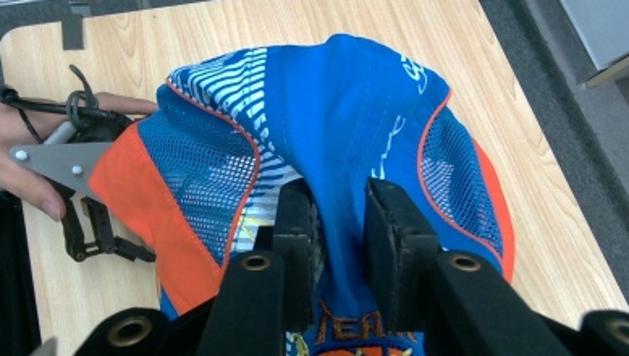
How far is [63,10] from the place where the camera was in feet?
3.43

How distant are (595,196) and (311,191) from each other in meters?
1.41

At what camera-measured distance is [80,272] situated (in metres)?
0.32

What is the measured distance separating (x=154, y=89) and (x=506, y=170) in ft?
1.40

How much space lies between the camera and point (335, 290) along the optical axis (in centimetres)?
9.6

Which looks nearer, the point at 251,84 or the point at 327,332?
the point at 327,332

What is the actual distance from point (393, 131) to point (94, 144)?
7.46 inches

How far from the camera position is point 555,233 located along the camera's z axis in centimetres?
42.5

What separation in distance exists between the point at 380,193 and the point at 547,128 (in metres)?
1.37

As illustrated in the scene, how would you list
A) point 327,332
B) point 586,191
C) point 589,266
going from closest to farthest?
1. point 327,332
2. point 589,266
3. point 586,191

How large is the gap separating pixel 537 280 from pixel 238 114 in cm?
41.7

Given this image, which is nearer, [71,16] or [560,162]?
[71,16]

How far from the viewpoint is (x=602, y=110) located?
49.43 inches

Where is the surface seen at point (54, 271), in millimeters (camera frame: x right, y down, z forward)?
(-241, 86, 317)

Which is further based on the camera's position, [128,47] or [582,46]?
[582,46]

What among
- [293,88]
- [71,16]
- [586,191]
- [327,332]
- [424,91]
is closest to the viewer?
[327,332]

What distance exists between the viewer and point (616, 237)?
113.7 centimetres

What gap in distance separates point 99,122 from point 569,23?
1536 millimetres

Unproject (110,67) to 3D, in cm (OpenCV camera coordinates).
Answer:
(-22.5, -12.3, 38.4)

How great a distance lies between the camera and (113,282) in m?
0.32

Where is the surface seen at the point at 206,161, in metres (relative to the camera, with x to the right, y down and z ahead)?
(-0.047, -0.007, 0.151)

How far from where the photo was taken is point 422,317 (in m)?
0.08

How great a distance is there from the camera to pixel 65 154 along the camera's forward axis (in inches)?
8.30
